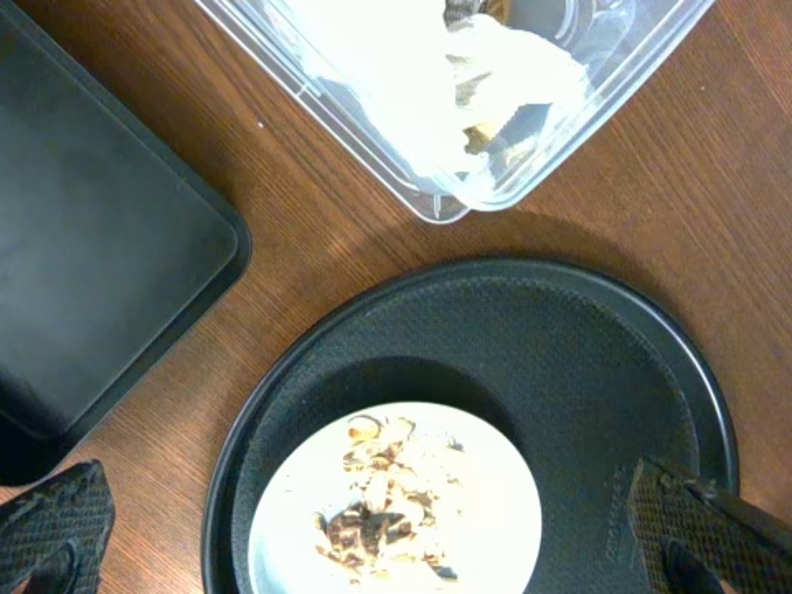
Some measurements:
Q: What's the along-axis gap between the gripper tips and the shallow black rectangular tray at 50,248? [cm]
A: Around 20.2 cm to go.
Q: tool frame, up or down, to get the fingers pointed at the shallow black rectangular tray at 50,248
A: You'd move down.
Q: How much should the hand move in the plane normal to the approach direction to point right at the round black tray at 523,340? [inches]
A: Move 3.7 in right and 4.1 in down.
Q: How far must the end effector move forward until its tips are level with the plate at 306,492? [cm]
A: 17.2 cm in the pointing direction.
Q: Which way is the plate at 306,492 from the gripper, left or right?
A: That's left.
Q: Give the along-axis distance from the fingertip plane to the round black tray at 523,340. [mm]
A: The round black tray at 523,340 is 230 mm ahead.
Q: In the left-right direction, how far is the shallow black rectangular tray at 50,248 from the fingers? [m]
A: 0.179 m left or so.
